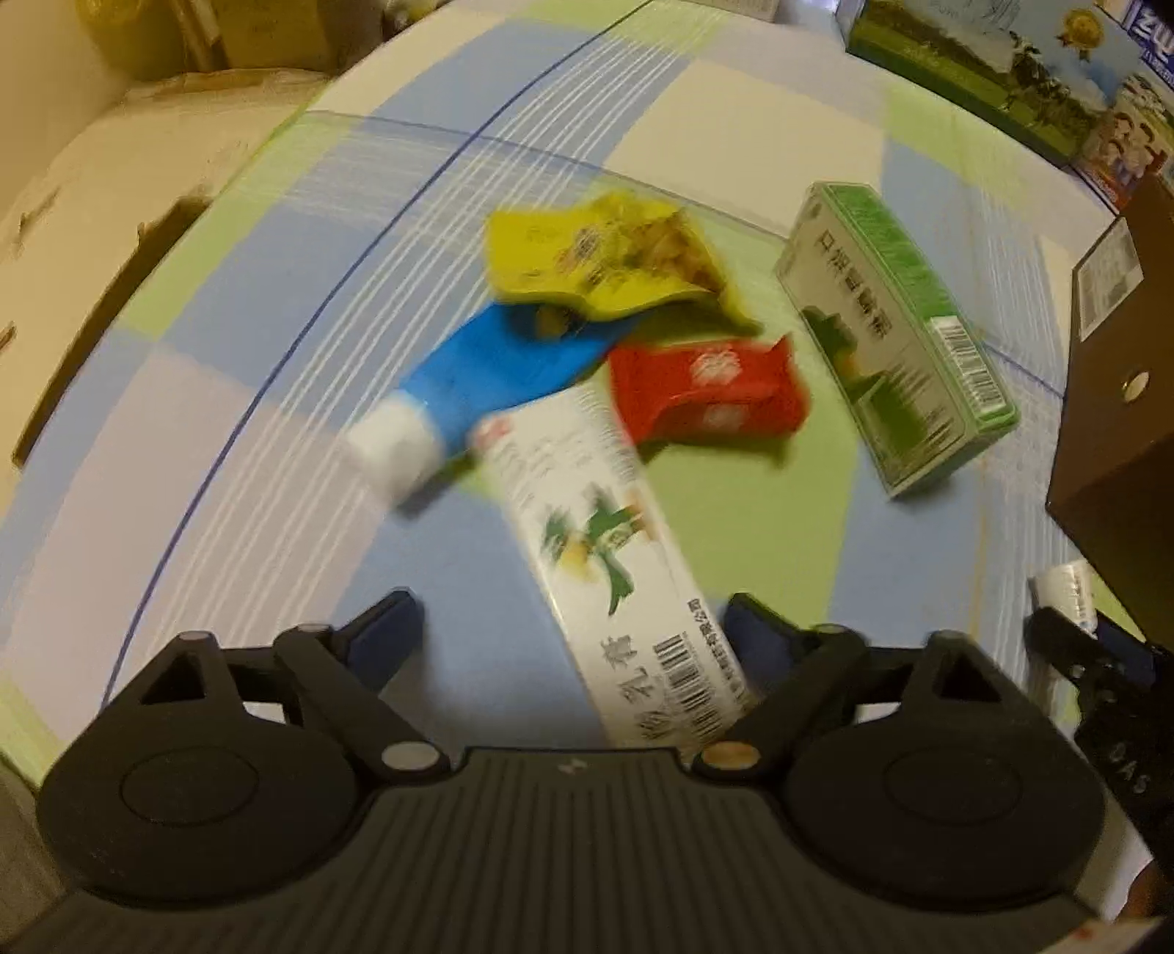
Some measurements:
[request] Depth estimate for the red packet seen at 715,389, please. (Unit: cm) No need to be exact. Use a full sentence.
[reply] The range from the camera to the red packet seen at 715,389 is 17 cm.
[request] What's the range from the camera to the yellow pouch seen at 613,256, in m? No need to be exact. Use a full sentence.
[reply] Relative to the camera, the yellow pouch seen at 613,256 sits at a depth of 0.20 m.
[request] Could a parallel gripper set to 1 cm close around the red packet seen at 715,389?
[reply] No
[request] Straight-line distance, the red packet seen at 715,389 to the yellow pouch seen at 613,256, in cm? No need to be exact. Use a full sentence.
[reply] A straight line from the red packet seen at 715,389 to the yellow pouch seen at 613,256 would be 7 cm long.
